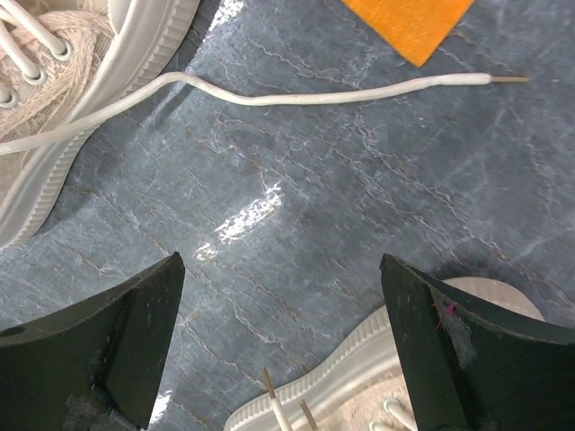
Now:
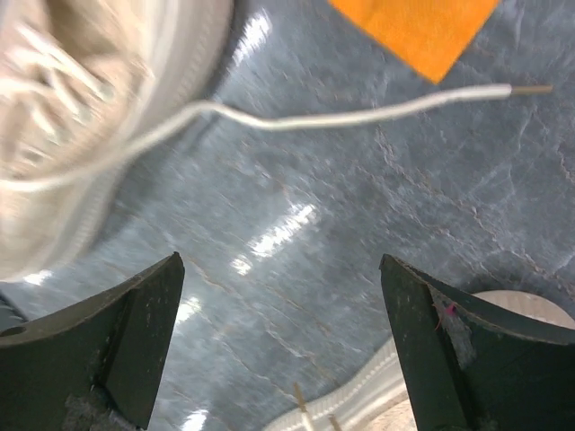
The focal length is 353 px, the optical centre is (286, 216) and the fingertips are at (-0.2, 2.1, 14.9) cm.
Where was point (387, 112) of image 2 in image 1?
[369, 94]
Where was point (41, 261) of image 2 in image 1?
out of view
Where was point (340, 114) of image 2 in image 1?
[320, 94]
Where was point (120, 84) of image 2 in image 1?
[81, 43]
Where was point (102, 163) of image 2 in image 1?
[58, 133]
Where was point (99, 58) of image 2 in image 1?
[58, 14]
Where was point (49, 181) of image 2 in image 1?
out of view
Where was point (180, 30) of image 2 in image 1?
out of view
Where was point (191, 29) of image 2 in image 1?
out of view
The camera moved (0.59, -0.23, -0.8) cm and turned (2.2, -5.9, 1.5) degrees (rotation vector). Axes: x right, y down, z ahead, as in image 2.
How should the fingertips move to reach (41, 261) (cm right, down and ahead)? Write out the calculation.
Same point in image 1: out of view, so can't triangulate
Depth by eye ~ 22.4 cm
Right of the camera ~ -15.7 cm
Down from the camera ~ 2.9 cm
Offset = (right, down, depth) - fingertips = (-15.7, 2.9, 22.4) - (-0.2, 2.1, 14.9) = (-15.5, 0.8, 7.5) cm
Between the fingers? no
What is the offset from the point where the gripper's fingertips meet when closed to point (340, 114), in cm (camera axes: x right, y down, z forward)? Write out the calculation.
Same point in image 1: (320, 94)
Lens distortion: small, but there's too little parallax to triangulate reliably
Depth by eye ~ 20.1 cm
Right of the camera = (x - centre x) * depth / focal length = (340 - 286) * 20.1 / 353 = 3.1 cm
Down from the camera = (y - centre y) * depth / focal length = (114 - 216) * 20.1 / 353 = -5.8 cm
Offset = (right, down, depth) - fingertips = (3.1, -5.8, 20.1) - (-0.2, 2.1, 14.9) = (3.3, -7.9, 5.2) cm
Between the fingers? no
